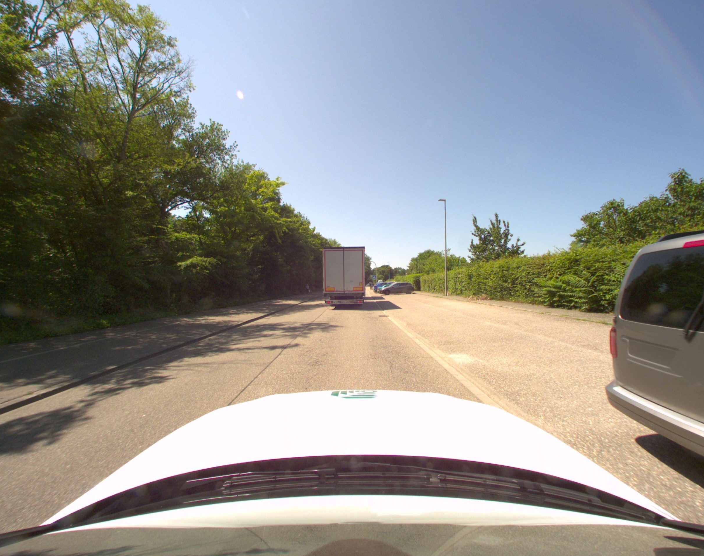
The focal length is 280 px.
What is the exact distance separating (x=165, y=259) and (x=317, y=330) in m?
10.7

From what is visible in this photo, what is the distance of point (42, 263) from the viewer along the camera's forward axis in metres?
9.86

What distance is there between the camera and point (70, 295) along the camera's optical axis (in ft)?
34.9

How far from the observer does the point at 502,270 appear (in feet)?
55.0

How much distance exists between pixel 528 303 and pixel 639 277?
48.6ft

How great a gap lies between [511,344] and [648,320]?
4.52 m

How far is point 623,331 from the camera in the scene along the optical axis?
245cm

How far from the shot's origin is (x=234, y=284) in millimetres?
22507

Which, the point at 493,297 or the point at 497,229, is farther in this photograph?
the point at 497,229

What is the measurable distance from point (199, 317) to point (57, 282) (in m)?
5.16

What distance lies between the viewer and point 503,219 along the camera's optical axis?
75.6 feet

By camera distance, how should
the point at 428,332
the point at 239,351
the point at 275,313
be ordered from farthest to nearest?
the point at 275,313
the point at 428,332
the point at 239,351

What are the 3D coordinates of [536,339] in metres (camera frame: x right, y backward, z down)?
(4.40, -6.76, 1.45)

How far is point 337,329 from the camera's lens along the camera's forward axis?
30.9ft

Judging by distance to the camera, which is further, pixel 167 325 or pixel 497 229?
pixel 497 229

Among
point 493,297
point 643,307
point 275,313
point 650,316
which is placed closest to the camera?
point 650,316

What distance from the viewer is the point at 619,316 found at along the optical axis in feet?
8.25

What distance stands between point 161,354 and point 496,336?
27.6 feet

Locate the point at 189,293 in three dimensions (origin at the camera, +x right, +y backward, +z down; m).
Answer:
(-11.16, -19.42, 1.06)

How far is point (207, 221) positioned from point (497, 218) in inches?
865

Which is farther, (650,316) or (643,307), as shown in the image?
(643,307)

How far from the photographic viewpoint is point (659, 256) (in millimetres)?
2289

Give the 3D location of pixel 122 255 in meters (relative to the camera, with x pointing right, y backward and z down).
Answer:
(-9.17, -11.27, -0.88)
